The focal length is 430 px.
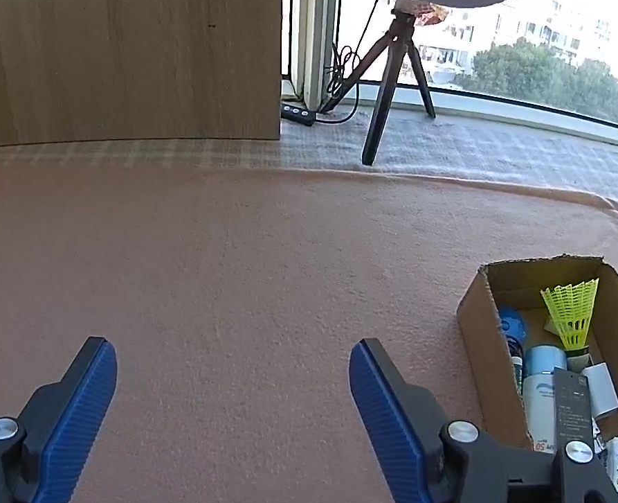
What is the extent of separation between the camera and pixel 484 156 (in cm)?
57.1

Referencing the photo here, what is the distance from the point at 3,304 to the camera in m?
0.33

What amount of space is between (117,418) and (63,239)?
0.21 m

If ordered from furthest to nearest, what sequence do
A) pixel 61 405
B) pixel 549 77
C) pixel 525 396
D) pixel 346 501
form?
1. pixel 549 77
2. pixel 525 396
3. pixel 346 501
4. pixel 61 405

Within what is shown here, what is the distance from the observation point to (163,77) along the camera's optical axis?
476 millimetres

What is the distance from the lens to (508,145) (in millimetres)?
604

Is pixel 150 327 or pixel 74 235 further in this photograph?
pixel 74 235

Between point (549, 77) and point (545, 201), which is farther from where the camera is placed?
point (549, 77)

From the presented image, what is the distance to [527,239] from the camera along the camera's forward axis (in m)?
0.46

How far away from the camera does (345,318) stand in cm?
36.6

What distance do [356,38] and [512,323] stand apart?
1.403 ft

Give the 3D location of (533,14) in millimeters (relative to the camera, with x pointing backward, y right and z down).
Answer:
(-561, 396, -378)

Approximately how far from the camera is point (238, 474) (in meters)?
0.27

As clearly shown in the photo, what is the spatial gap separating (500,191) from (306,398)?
1.215 ft

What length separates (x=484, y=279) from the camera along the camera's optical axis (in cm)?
32.3

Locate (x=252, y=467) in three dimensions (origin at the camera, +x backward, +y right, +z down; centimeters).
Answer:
(-27.1, -3.4, 15.1)

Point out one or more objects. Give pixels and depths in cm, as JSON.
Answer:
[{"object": "pink blanket", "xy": [229, 278], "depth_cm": 38.2}]

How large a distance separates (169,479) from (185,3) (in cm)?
48.1
